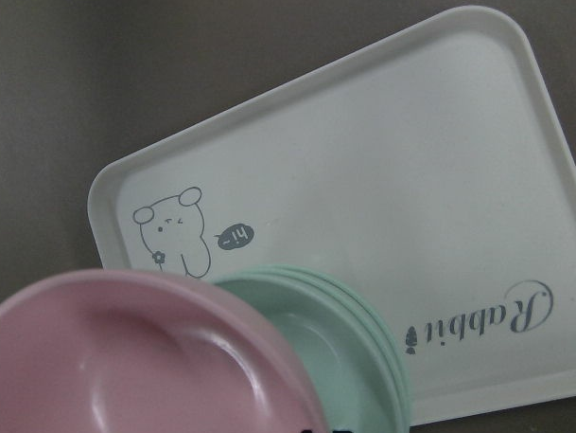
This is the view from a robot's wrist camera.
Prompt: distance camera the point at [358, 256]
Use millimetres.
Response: 273 millimetres

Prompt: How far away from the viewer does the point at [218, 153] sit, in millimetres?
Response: 301 millimetres

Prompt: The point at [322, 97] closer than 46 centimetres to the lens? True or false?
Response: True

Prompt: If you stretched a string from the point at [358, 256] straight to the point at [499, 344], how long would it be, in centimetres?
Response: 9.4 centimetres

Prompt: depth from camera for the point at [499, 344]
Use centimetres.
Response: 25.0 centimetres

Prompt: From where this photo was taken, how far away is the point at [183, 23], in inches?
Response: 12.1 inches

